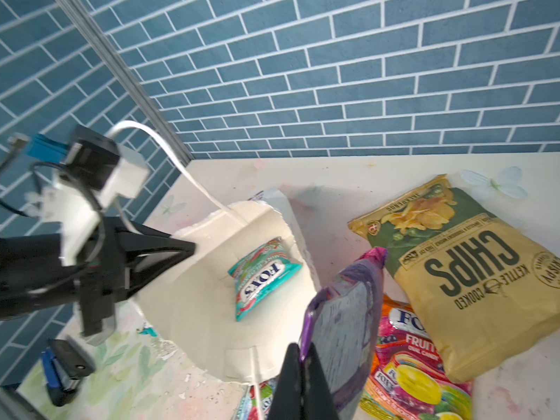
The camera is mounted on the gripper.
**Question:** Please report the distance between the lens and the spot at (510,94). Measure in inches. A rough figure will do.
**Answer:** ~16 inches

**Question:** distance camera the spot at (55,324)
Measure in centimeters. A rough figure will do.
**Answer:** ~64 centimeters

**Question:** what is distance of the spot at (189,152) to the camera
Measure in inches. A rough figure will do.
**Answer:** ~37 inches

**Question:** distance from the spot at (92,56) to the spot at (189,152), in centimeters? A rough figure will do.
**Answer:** ~34 centimeters

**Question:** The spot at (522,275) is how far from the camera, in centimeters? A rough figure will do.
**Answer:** ~28 centimeters

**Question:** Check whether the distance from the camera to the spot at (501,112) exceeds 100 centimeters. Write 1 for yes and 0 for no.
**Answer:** 0

